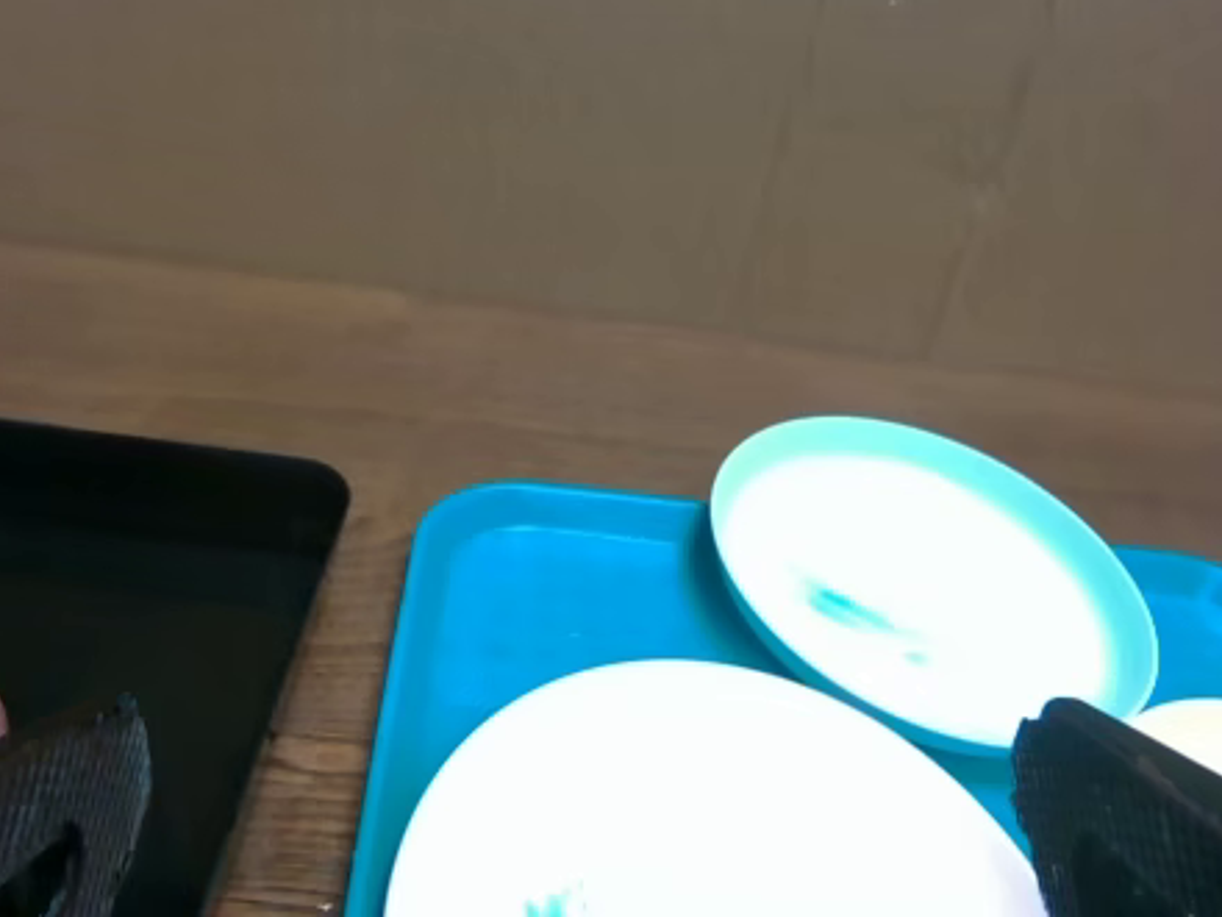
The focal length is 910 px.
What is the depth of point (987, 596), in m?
0.40
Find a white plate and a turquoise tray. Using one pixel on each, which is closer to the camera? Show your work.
White plate: pixel (673, 790), depth ~ 29.1 cm
Turquoise tray: pixel (567, 579), depth ~ 37.4 cm
Depths: 29.1 < 37.4
Closer: white plate
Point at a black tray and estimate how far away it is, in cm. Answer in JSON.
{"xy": [68, 565], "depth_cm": 33.3}
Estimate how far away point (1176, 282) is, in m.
0.63
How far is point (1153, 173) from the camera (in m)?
0.60
